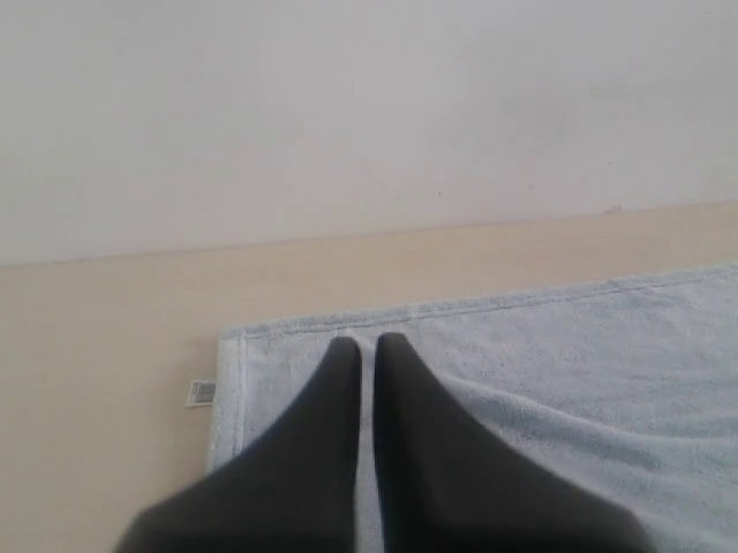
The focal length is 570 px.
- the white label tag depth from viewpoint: 0.45m
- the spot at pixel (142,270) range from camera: 0.66m
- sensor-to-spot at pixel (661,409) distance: 0.40m
